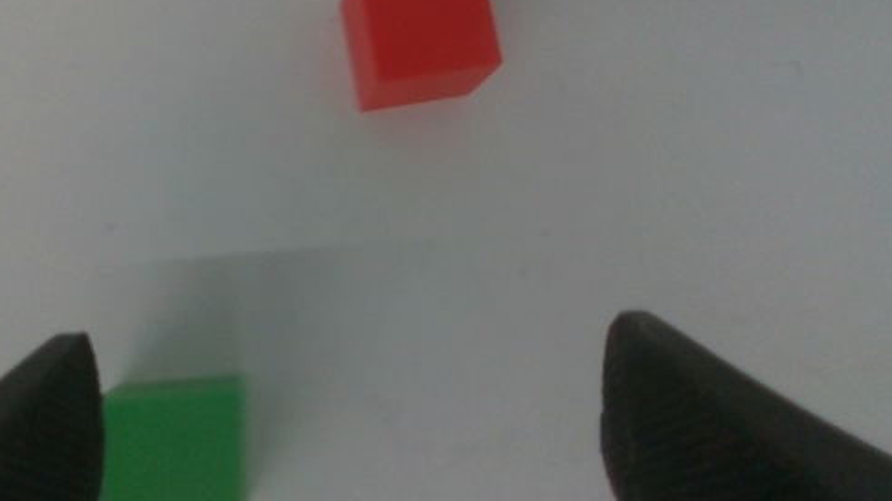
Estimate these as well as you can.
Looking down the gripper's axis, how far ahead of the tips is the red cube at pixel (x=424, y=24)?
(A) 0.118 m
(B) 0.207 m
B
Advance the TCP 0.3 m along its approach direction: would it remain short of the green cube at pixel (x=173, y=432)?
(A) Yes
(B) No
B
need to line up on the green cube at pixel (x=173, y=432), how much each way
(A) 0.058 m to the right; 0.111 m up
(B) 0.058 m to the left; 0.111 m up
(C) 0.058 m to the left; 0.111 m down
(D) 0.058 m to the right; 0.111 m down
C
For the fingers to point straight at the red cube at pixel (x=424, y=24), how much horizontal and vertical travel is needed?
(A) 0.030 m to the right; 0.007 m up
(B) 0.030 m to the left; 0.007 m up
A
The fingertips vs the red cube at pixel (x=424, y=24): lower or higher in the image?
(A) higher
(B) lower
B
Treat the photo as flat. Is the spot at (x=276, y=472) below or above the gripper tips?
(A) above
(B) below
B
